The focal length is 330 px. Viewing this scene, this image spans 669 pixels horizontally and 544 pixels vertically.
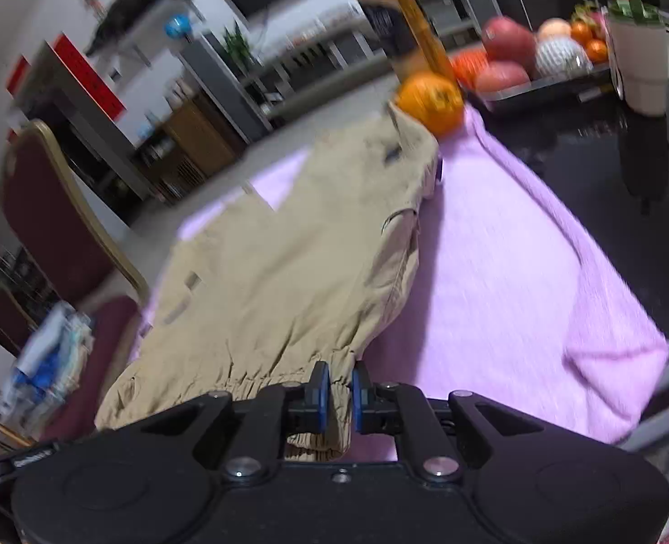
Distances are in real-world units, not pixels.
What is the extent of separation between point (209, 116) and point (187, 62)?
480 millimetres

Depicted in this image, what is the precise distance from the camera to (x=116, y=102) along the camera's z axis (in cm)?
226.5

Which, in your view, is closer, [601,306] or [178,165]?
[601,306]

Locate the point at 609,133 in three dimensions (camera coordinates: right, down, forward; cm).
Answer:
(33.5, -17.6, 28.7)

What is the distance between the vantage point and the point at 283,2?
183.1 cm

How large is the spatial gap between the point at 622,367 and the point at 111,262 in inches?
32.49

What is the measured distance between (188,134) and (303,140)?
94.8 cm

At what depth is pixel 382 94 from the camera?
184.1 cm

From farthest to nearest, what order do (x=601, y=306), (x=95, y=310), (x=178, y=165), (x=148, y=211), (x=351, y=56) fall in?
(x=148, y=211) > (x=178, y=165) > (x=351, y=56) > (x=95, y=310) > (x=601, y=306)

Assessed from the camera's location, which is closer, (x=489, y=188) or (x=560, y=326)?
(x=560, y=326)

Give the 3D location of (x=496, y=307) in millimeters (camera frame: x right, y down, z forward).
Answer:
(126, 27, 243)

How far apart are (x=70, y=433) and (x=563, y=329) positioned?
67.5cm

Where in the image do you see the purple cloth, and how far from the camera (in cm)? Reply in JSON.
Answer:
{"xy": [509, 293], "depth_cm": 24.3}

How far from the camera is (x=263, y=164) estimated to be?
2025 mm

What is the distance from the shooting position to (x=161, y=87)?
7.301 ft

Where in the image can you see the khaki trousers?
(290, 266)

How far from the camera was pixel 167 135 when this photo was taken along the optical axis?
2220 millimetres

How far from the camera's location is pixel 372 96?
1.893 meters

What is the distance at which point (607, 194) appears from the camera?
244mm
